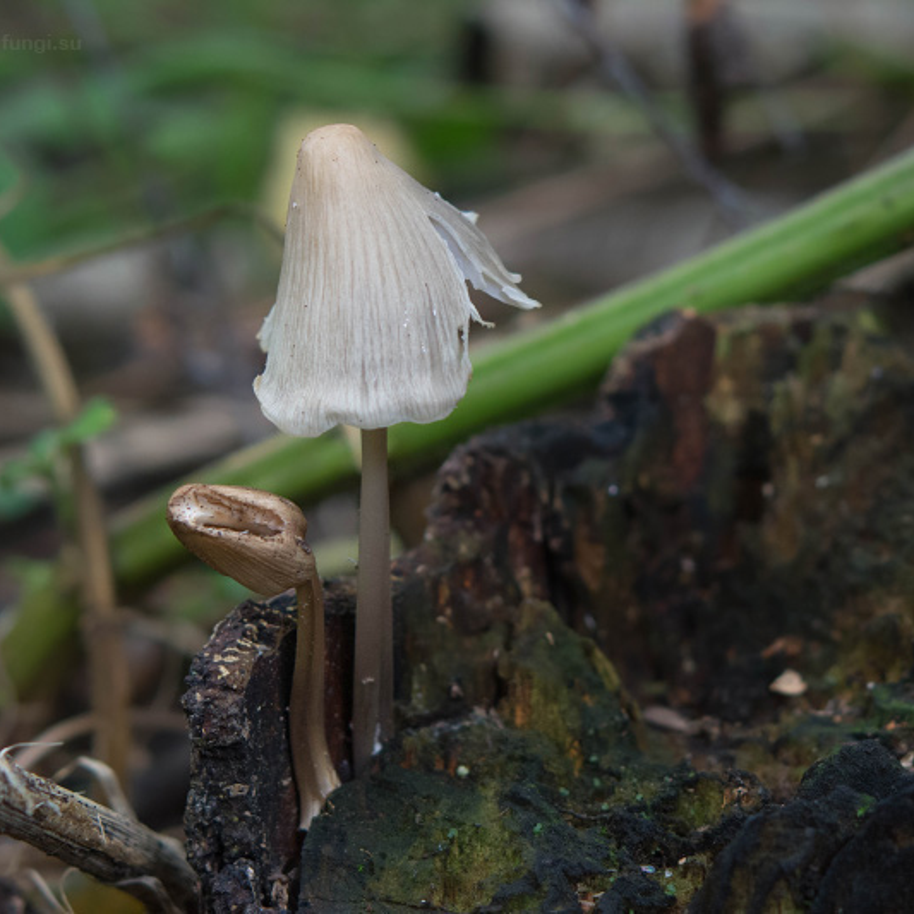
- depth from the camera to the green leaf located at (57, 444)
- 26.5cm
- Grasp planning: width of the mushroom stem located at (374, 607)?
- 0.4cm
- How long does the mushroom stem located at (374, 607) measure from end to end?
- 4.2cm
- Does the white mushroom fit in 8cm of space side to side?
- yep
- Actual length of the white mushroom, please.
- 7.0cm
